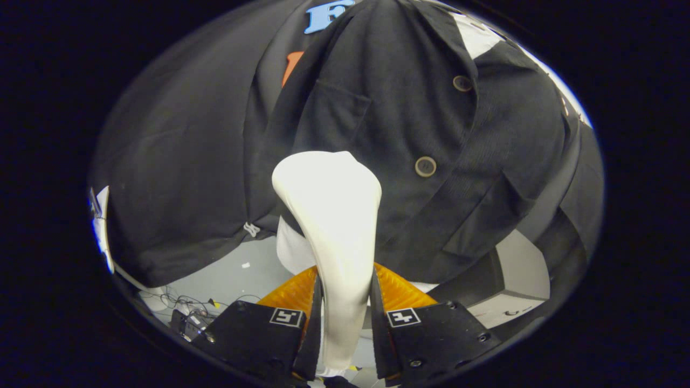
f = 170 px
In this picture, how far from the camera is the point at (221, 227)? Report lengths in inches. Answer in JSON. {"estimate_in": 32.3}
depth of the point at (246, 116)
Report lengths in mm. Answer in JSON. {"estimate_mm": 558}
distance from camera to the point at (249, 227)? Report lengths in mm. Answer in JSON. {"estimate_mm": 1030}
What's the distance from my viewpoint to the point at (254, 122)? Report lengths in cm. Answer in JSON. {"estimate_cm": 60.3}
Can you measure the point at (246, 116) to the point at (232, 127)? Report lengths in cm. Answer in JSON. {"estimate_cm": 8.5}
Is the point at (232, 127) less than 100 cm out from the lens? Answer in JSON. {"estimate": true}
